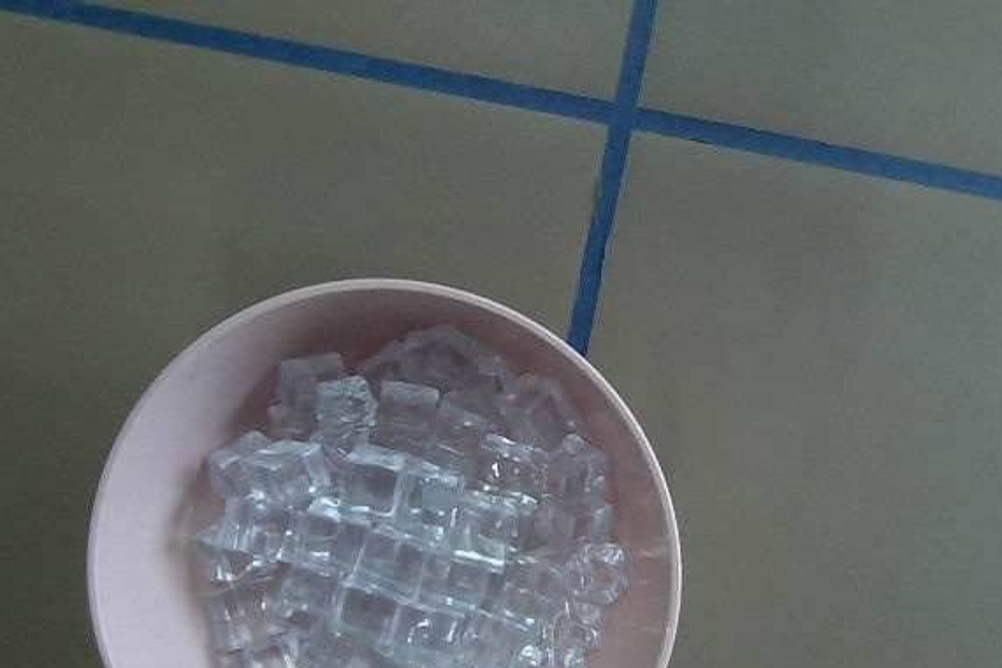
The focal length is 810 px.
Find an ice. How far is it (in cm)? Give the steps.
Location: (224, 461)
Opposite edges: (219, 495), (243, 435)
Apparent size = sqrt((243 - 219)^2 + (495 - 435)^2) = 65 px
Physical size ≈ 2.6 cm
Depth = focal length * physical size / apparent size = 810 * 2.6 / 65 = 32.4 cm
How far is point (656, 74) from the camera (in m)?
0.36
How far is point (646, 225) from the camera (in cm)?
36.3
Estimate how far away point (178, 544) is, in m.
0.32
